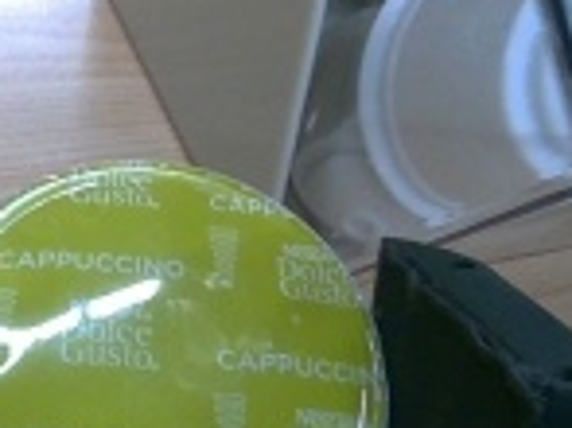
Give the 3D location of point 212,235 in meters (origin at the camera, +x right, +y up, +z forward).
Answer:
(-0.008, -0.002, 0.092)

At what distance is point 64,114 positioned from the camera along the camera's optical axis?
210 millimetres

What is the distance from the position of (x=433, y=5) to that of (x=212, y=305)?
0.083 meters

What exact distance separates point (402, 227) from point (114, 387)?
93 millimetres

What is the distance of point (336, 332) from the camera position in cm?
9.2

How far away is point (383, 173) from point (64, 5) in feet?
0.411

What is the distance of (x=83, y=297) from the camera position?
8.5 centimetres

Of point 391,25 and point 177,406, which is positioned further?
point 391,25

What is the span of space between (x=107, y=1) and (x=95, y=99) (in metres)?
0.045

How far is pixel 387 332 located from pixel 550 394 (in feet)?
0.092

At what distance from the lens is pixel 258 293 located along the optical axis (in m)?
0.091

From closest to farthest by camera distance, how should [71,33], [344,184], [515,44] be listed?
[515,44]
[344,184]
[71,33]

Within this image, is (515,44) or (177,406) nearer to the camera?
(177,406)

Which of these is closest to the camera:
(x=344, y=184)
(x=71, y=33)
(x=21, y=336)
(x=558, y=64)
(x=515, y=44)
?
(x=21, y=336)

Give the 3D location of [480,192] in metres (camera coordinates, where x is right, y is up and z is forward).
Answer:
(0.030, 0.003, 0.147)

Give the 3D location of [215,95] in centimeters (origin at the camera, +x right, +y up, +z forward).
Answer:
(-1.6, 2.6, 19.5)

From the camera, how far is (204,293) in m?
0.089

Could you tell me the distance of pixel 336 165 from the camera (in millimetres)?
171

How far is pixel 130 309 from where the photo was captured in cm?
8.6

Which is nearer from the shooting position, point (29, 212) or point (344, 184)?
point (29, 212)

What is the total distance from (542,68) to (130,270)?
7.7cm

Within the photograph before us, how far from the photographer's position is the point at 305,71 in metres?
0.162

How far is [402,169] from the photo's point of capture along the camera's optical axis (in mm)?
159
